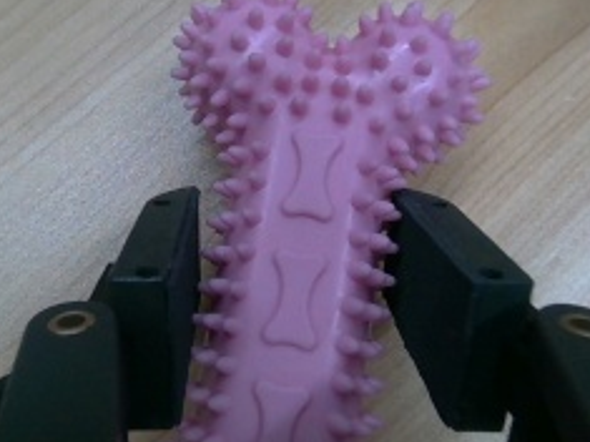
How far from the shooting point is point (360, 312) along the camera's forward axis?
0.250ft

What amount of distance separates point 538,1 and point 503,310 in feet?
0.306

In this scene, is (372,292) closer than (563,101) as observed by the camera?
Yes

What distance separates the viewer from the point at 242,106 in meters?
0.084

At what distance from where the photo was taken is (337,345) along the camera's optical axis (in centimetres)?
7.5

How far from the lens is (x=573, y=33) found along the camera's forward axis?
13.1 cm

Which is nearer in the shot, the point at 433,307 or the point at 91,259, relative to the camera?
the point at 433,307

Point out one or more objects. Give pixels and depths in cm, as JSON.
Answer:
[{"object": "pink spiked bone toy", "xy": [312, 249], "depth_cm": 7.7}]

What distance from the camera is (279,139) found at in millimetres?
80

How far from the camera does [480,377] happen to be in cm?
7.5

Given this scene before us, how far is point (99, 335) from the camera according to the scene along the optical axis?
0.208 feet

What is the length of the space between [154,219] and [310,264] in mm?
26

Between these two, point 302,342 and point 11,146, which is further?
point 11,146

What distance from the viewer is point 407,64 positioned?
8.3 cm

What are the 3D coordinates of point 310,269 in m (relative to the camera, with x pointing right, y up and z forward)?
(0.002, -0.007, 0.076)

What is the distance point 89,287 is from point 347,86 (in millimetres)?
70

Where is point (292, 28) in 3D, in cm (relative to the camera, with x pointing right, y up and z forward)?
(-0.1, 3.0, 8.3)

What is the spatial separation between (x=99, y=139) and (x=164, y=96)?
0.059 feet
